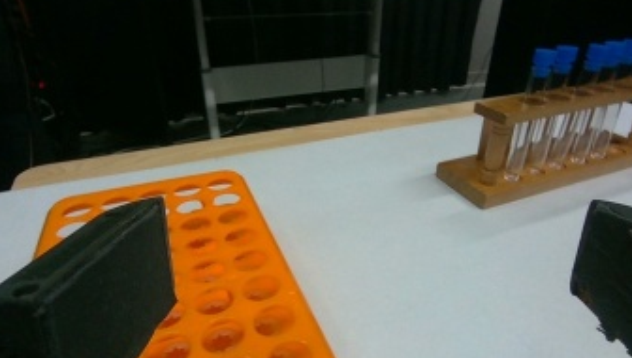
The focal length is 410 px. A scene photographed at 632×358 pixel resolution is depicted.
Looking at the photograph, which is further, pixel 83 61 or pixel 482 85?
pixel 482 85

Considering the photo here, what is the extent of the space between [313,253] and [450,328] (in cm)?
10.9

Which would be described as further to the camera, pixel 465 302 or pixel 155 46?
pixel 155 46

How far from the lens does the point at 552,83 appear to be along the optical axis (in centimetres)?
35.2

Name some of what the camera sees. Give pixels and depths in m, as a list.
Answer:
- wooden rack [559,136]: 0.377 m
- orange rack [217,302]: 0.195 m

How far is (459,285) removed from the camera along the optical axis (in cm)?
26.6

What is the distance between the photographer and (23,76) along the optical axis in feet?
4.050

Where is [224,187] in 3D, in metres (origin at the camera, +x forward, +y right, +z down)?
(0.293, -0.064, 0.006)

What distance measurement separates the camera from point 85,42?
1650 mm

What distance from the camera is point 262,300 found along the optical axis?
0.193 m

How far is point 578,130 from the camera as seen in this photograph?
15.56 inches

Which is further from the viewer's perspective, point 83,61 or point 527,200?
point 83,61

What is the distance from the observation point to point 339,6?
2.106 meters

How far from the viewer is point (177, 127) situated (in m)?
2.164

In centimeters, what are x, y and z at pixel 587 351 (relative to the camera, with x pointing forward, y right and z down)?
(21.8, 15.3, 9.7)

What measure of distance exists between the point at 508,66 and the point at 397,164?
1242 mm

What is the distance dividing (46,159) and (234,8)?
3.355 ft

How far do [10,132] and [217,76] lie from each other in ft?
2.458
